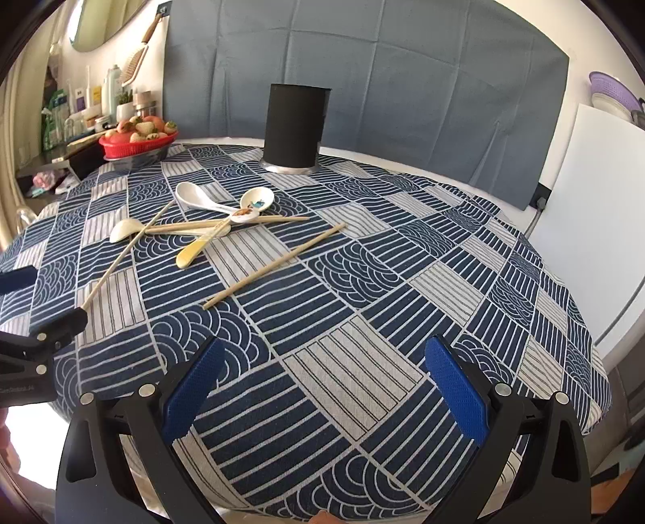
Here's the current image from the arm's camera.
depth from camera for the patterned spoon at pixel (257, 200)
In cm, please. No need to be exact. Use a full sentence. In camera coordinates, the patterned spoon at pixel (257, 200) has a depth of 30 centimetres.
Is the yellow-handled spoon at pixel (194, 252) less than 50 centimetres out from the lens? yep
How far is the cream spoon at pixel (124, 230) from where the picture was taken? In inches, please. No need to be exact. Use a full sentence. The cream spoon at pixel (124, 230) is at a depth of 8 inches.
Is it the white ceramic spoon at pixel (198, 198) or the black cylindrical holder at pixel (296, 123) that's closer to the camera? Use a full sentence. Of the white ceramic spoon at pixel (198, 198) and the black cylindrical holder at pixel (296, 123), nearest the camera position is the white ceramic spoon.
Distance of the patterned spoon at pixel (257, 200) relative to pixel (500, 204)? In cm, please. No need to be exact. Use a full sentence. The estimated distance from the patterned spoon at pixel (257, 200) to pixel (500, 204) is 70 centimetres.
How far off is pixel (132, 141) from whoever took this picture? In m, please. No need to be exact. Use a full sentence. Relative to the camera, pixel (132, 141) sits at a depth of 0.30 metres.
